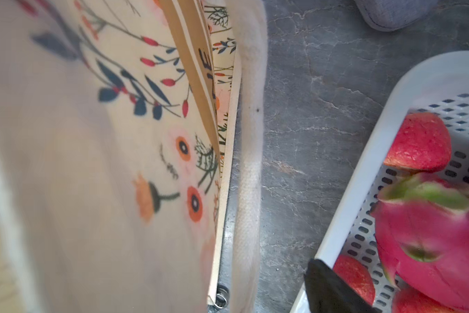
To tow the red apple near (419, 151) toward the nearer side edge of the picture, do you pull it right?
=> Yes
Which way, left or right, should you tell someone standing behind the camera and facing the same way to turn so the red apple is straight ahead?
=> Right
